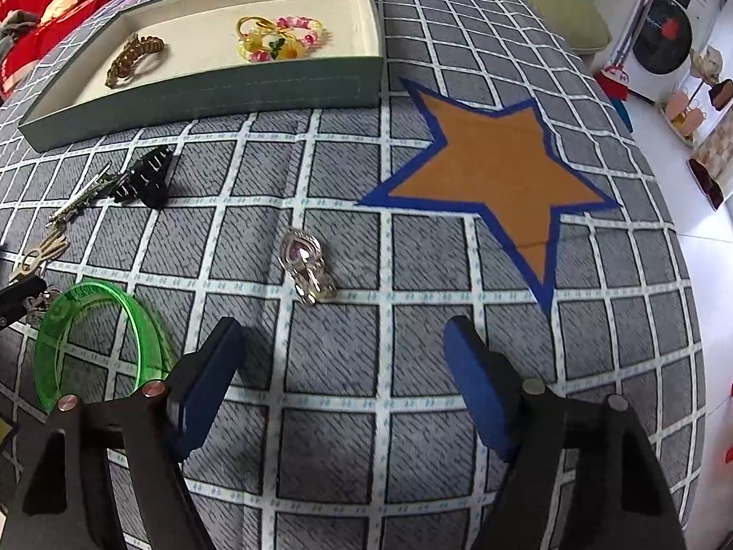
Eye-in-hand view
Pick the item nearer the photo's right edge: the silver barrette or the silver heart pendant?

The silver heart pendant

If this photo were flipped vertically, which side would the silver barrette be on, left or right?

Left

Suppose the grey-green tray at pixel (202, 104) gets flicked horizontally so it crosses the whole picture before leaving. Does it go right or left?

Right

